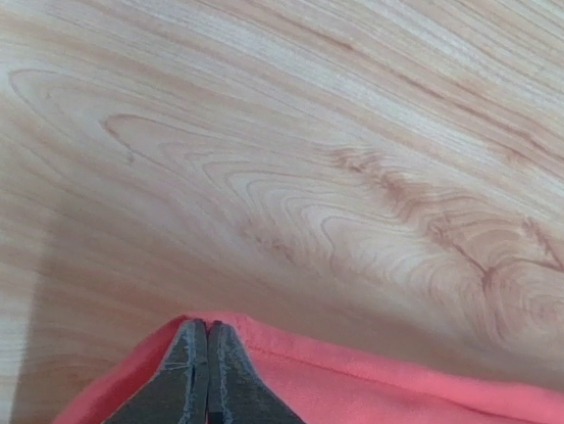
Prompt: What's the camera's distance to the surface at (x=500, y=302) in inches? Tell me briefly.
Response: I'd estimate 11.3 inches.

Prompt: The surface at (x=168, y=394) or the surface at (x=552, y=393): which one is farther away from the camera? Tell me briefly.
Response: I'd go with the surface at (x=552, y=393).

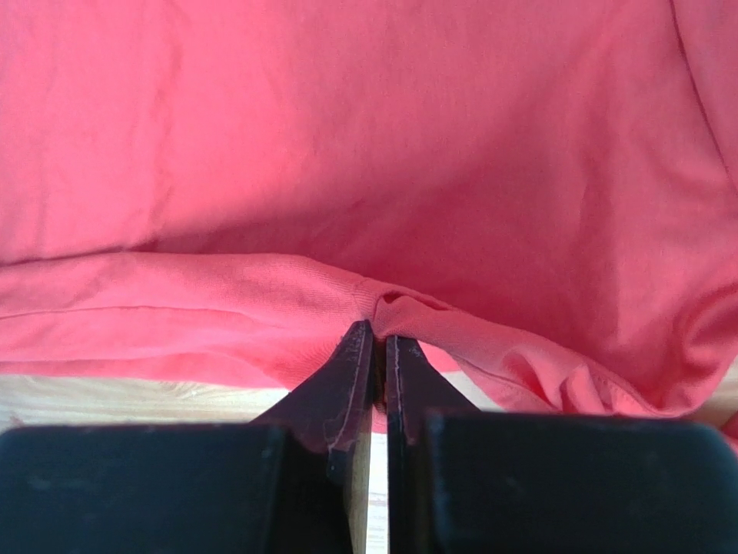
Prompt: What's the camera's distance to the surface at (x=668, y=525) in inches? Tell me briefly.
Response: I'd estimate 1.1 inches.

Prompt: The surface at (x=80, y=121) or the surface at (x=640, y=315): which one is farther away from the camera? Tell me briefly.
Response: I'd go with the surface at (x=80, y=121).

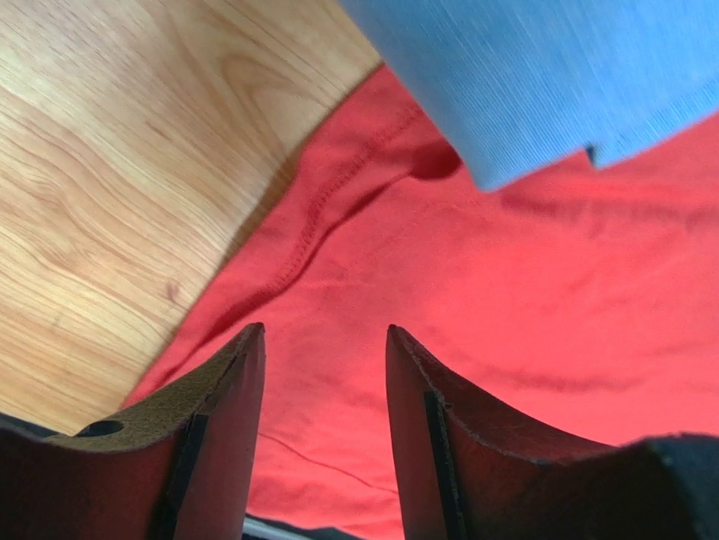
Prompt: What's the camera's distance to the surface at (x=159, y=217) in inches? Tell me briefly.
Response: I'd estimate 6.4 inches.

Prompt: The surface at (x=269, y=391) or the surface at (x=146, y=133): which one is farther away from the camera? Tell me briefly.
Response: I'd go with the surface at (x=269, y=391).

